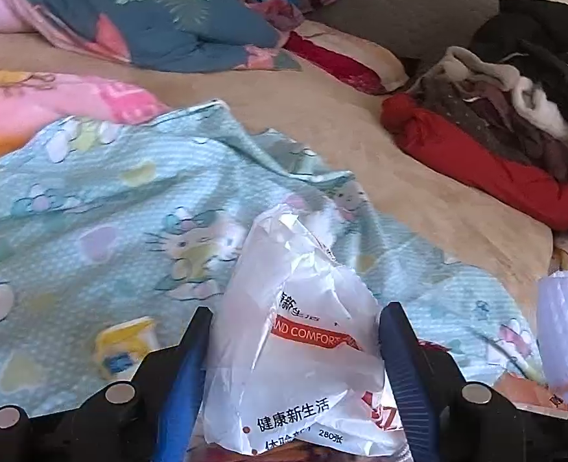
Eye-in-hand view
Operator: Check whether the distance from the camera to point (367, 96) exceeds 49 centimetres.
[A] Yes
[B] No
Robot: [A]
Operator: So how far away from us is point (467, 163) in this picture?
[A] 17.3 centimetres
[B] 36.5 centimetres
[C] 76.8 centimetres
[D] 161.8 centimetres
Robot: [C]
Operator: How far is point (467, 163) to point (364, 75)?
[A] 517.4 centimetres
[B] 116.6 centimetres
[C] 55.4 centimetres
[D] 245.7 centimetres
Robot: [C]
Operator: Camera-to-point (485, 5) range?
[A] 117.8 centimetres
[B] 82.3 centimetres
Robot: [A]
